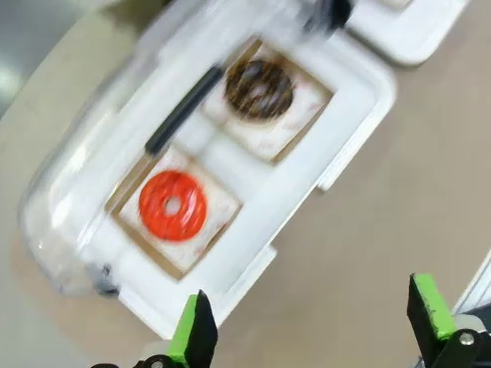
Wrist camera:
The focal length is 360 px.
> Would denying that the red-glazed donut at x=171, y=184 is to the right of the chocolate donut at x=259, y=89 be a mistake?
no
> If the items were listed from top to bottom as they appear in the image, would the chocolate donut at x=259, y=89 come after the red-glazed donut at x=171, y=184?
no
> To make space for a caption beside the red-glazed donut at x=171, y=184, away from the chocolate donut at x=259, y=89, should the image be padded on the left or right edge?
left
